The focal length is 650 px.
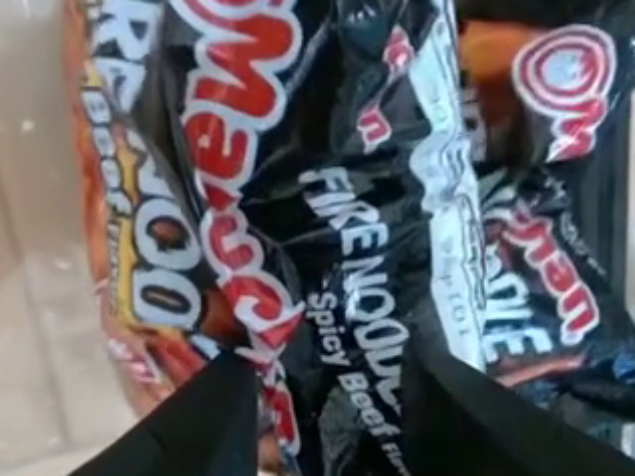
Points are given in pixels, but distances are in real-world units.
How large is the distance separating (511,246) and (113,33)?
0.302 ft

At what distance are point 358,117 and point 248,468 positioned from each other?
2.06 inches

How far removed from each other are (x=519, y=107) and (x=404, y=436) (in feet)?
0.269

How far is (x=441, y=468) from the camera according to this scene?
8.4 cm

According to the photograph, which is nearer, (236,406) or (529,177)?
(236,406)

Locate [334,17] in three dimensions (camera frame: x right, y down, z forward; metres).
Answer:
(0.002, -0.031, 0.091)

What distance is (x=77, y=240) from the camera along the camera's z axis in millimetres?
179

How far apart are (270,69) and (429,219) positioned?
3.4cm

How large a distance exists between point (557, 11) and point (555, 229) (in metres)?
0.049

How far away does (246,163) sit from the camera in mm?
95

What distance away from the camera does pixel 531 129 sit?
0.479ft

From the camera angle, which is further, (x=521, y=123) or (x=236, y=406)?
(x=521, y=123)

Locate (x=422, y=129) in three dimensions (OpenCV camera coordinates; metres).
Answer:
(0.016, -0.017, 0.102)

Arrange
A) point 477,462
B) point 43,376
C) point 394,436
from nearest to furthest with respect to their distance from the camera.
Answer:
point 477,462
point 394,436
point 43,376

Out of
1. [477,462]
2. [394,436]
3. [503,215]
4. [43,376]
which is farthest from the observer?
[43,376]

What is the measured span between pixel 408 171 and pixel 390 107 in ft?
0.034

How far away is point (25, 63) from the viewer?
0.540 feet

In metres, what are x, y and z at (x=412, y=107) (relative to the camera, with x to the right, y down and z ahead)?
(0.014, -0.020, 0.100)

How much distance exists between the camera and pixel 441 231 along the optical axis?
106 millimetres

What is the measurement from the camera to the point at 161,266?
0.103 m

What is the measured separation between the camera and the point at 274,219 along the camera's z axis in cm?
9.7

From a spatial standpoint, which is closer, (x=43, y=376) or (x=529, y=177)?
(x=529, y=177)

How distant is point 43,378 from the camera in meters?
0.183
